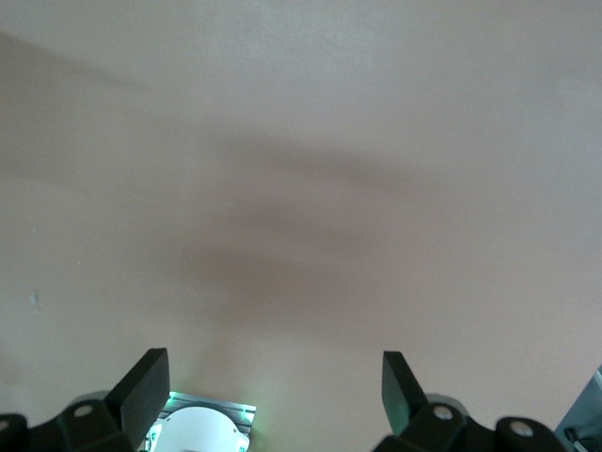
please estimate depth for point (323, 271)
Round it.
57 centimetres.
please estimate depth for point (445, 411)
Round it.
10 centimetres.
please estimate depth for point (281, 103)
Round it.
48 centimetres.
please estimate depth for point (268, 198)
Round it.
53 centimetres.
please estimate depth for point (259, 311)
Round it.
60 centimetres.
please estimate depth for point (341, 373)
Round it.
64 centimetres.
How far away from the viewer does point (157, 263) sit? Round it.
56 centimetres.
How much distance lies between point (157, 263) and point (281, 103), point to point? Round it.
31 centimetres.
